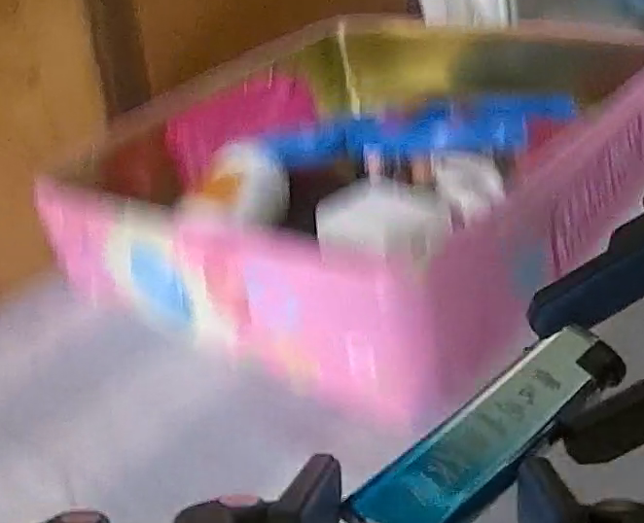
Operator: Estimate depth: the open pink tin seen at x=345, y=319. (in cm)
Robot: 25.7 centimeters
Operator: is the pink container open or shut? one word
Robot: open
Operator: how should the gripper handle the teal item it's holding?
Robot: keep a gentle but steady grip so it doesn't slip or get crushed.
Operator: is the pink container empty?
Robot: no, it has things in it
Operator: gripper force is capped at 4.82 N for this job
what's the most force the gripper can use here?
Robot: the gripper can use at most 4.82 N.
